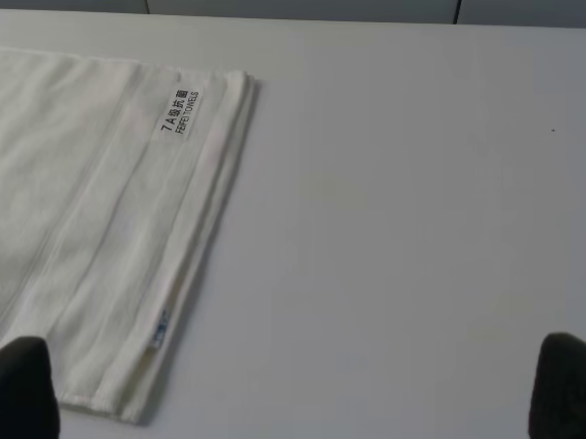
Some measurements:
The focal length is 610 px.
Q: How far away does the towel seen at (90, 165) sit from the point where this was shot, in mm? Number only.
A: 507
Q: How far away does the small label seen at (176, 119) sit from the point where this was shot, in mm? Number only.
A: 541
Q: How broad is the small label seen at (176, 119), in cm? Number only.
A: 2.8
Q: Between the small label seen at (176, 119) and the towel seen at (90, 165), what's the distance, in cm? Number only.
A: 8.5
